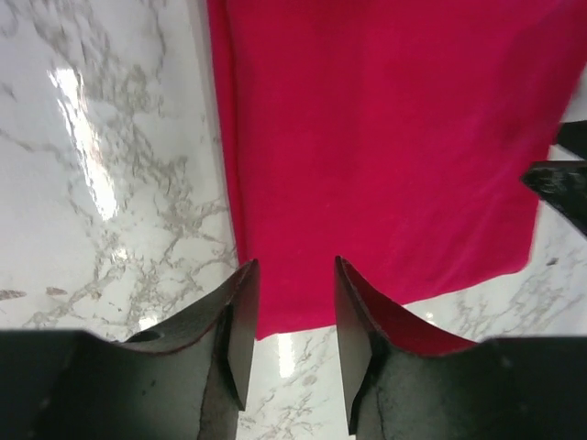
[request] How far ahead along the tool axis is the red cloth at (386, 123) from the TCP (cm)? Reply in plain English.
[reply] To be level with the red cloth at (386, 123), the gripper must still advance 7.6 centimeters.
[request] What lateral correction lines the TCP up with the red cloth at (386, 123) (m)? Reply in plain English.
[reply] In the left-right direction, the red cloth at (386, 123) is displaced from the claw by 0.047 meters right.
